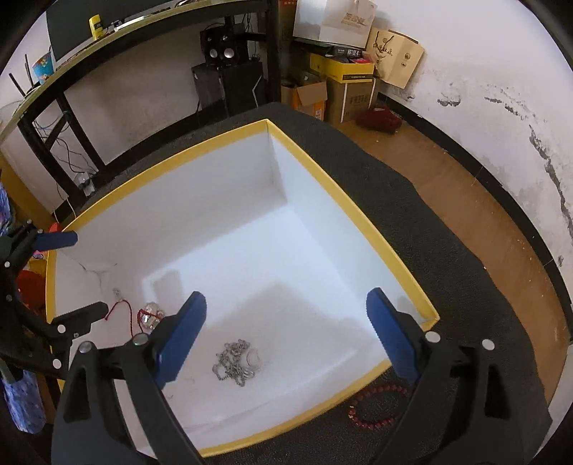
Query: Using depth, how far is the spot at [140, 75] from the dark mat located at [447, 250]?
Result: 133.0 cm
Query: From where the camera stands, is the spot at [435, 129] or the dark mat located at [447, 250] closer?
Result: the dark mat located at [447, 250]
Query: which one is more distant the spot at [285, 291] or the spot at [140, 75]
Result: the spot at [140, 75]
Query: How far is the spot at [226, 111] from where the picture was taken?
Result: 84.1 cm
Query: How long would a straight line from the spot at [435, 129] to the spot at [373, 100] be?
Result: 43.5 cm
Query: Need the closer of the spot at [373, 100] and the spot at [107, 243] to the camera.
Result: the spot at [107, 243]
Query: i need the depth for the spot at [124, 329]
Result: 19.7 cm
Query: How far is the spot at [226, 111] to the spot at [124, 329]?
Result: 92.8 cm
